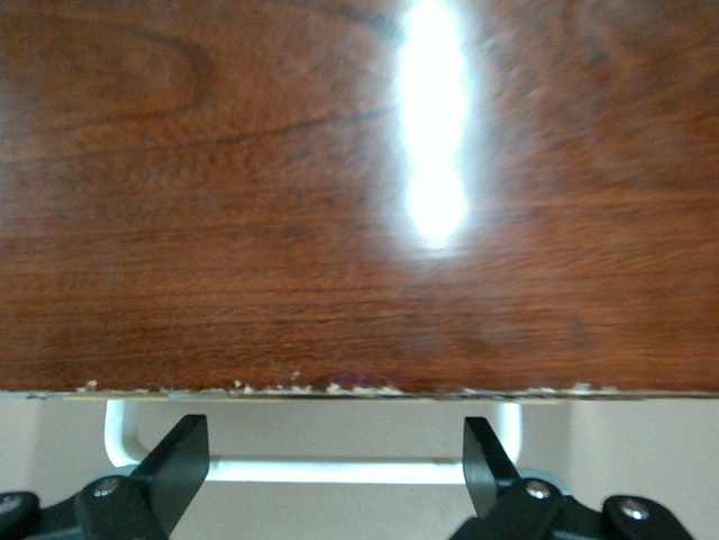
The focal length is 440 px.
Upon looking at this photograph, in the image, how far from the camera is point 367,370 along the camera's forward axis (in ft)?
0.405

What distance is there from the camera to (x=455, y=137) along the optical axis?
139 mm

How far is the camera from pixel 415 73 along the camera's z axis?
0.476 feet

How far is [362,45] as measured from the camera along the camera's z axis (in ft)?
0.487

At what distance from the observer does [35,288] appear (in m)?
0.131

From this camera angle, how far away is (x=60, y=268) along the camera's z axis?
5.21 inches

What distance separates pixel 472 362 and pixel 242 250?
7.6 cm

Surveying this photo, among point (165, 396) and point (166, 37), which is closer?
point (165, 396)

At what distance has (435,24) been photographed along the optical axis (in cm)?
15.0

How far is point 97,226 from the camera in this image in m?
0.135

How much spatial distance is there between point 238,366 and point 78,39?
12.9 cm

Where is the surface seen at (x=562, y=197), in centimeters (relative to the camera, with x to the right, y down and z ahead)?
(6.2, -2.4, 13.4)

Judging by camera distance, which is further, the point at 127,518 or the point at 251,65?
the point at 251,65

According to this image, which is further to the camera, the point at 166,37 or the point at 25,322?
the point at 166,37

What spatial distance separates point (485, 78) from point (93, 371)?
0.152m

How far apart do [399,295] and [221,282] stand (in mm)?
53

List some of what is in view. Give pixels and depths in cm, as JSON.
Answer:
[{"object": "handle bar", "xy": [336, 470], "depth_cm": 17.1}]

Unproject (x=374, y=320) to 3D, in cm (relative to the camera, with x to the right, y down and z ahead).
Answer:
(0.3, 1.3, 12.7)
